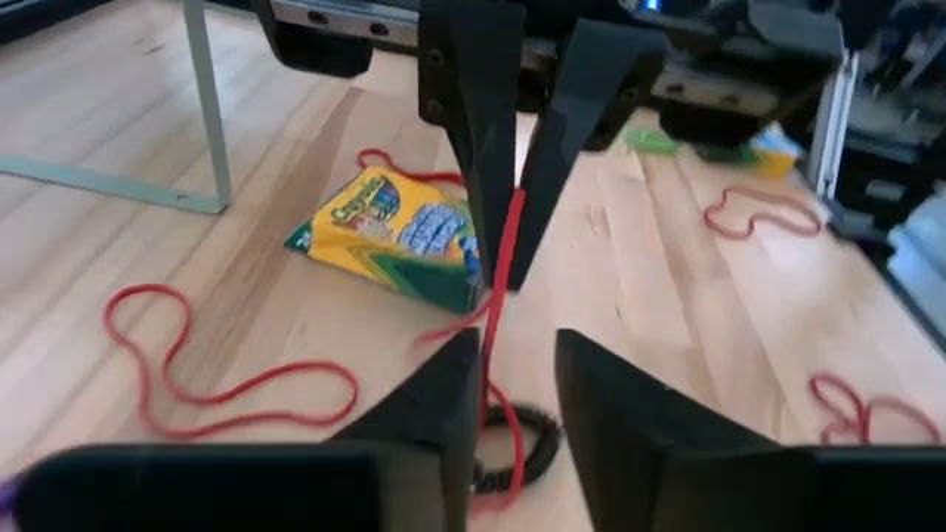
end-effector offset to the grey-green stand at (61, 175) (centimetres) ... left 25.6, up 1.3, forward 18.4
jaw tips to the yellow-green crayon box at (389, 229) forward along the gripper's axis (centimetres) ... 16.6
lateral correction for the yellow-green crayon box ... left
